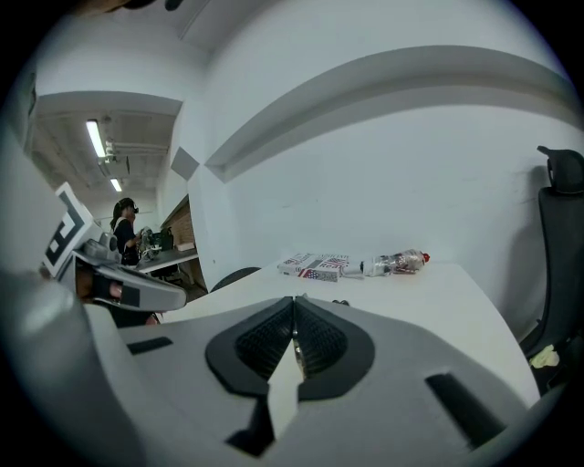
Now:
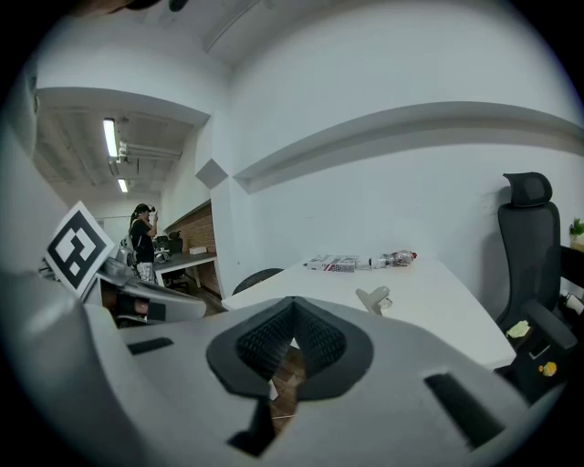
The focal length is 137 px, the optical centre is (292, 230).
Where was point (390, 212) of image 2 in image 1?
[391, 194]
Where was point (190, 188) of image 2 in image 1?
[177, 181]
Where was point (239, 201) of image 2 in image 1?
[212, 191]
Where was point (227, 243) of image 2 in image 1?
[203, 240]
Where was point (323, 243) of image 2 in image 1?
[303, 239]
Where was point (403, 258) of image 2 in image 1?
[410, 263]
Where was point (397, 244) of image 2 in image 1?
[401, 243]
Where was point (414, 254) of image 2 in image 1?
[426, 257]
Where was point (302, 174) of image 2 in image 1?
[276, 153]
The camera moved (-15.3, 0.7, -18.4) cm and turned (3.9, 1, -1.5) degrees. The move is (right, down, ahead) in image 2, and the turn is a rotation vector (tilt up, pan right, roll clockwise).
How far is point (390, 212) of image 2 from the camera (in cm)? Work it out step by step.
Match in image 1: (391, 194)
Lens distortion: too large to triangulate
Depth by eye ≈ 61.8 cm
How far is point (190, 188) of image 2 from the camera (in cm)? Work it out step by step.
Match in image 1: (177, 181)
Lens distortion: too large to triangulate
Depth by eye ≈ 191.8 cm
